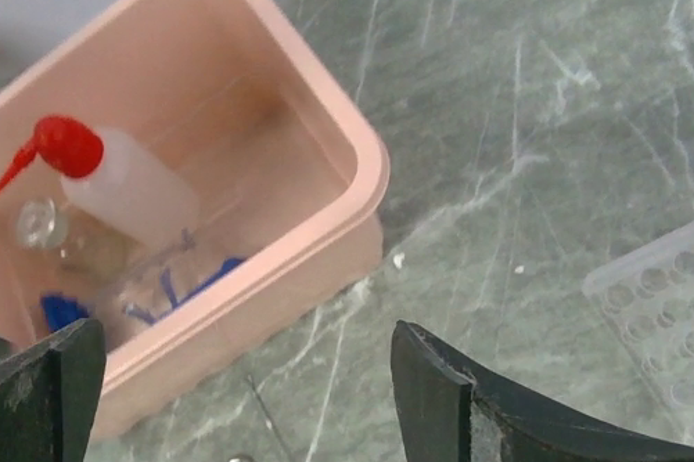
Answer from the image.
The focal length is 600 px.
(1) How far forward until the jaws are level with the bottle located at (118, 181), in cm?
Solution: 20.8 cm.
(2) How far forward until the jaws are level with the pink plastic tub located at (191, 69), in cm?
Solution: 29.7 cm.
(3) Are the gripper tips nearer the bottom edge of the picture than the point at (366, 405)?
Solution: No.
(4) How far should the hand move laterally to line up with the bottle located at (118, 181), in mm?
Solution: 93 mm left, approximately.
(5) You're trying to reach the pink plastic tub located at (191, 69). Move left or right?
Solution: Left for the pink plastic tub located at (191, 69).
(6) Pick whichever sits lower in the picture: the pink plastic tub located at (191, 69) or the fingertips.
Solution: The fingertips are lower in the picture.
